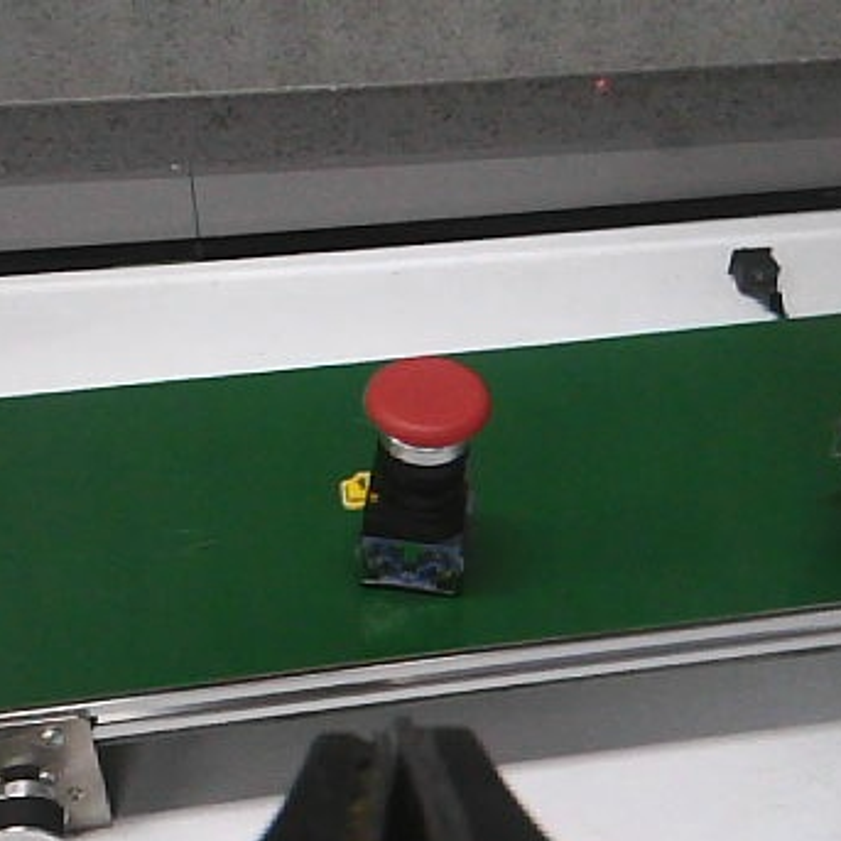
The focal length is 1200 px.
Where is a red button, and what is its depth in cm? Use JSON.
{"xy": [425, 403], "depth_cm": 35.3}
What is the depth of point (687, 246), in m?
0.657
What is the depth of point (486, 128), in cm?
60.5
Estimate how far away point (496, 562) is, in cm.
40.9
